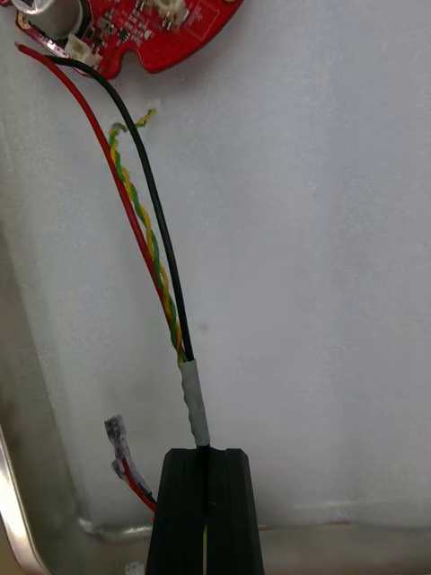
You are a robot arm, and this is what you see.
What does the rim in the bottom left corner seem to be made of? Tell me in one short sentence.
It seems to be made of shiny metal.
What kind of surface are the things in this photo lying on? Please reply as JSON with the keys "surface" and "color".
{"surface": "flat bottom of a tray or bin with raised edges", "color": "light grey"}
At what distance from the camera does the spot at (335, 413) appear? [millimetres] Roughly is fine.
158
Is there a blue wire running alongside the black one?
No, there's no blue wire.
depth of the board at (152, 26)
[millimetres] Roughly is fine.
112
